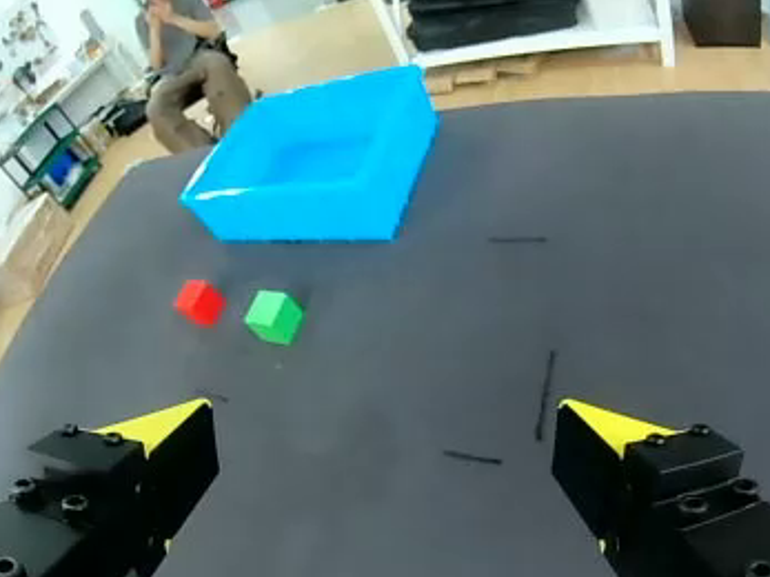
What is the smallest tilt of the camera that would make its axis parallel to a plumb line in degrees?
Around 43 deg.

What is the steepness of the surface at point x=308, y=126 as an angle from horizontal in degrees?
Around 84 deg.

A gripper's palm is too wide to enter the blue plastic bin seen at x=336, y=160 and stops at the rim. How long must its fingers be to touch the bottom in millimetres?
Around 71 millimeters.

